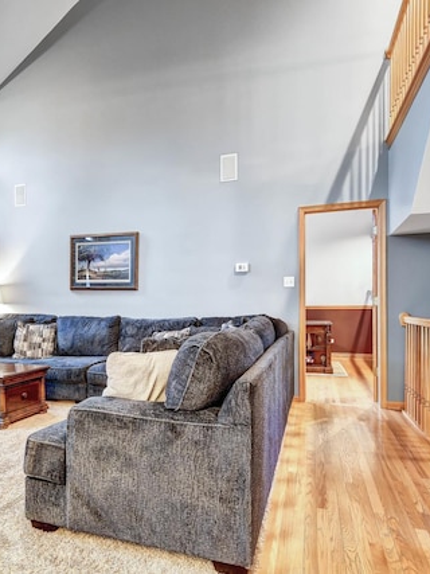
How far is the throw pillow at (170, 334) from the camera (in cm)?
378.4
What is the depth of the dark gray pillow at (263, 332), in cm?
291.2
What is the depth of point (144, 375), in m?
1.950
